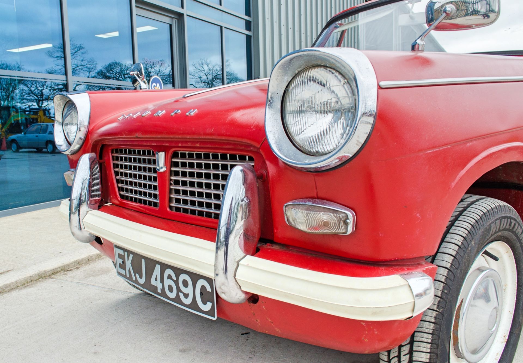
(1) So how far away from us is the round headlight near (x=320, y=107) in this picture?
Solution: ~116.4 cm
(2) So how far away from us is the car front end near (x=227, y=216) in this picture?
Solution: ~123.4 cm
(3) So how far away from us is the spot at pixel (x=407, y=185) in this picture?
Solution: ~112.2 cm
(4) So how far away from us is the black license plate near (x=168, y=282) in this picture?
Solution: ~144.8 cm
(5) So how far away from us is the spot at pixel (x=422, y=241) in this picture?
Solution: ~115.8 cm
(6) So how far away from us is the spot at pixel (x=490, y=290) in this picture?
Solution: ~140.8 cm
